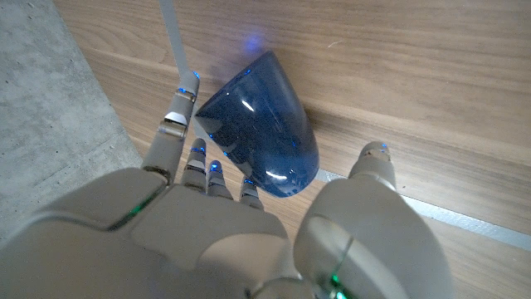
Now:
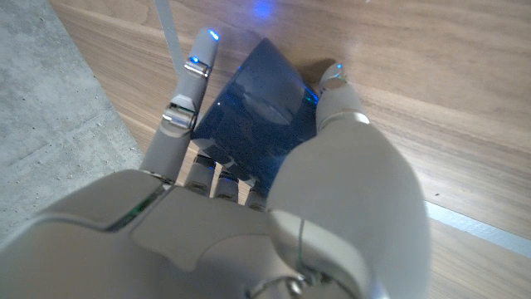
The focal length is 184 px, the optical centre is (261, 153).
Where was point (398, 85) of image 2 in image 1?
[359, 102]
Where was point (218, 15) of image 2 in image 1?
[222, 56]
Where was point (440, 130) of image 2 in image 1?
[394, 134]
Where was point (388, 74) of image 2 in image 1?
[350, 94]
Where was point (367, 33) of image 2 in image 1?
[332, 67]
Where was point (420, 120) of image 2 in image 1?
[378, 127]
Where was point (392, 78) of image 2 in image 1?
[353, 97]
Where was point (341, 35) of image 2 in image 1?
[313, 68]
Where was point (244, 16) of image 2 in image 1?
[242, 56]
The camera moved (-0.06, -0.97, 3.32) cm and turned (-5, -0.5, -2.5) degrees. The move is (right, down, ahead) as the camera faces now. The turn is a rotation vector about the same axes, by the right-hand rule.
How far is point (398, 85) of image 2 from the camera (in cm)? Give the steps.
In image 1: (359, 102)
Lens distortion: small
Corrected for the turn = (359, 102) rotated by (5, 0.5, 2.5) degrees = (366, 89)
Shift in x = 366 - 398 = -32 px
Pixels from centre = 366 - 261 = 105 px
Depth = (focal length * move right - pixels from centre * move ahead) / shift = (184 * (-0.06) - 105 * 3.32) / (-32) = (-11.04 - 348.6) / (-32) = -359.64 / (-32) = 11.2 cm
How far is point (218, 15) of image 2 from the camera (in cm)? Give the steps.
In image 1: (222, 56)
Lens distortion: small, but non-square pixels can throw off triangulation
Depth ≈ 13.2 cm
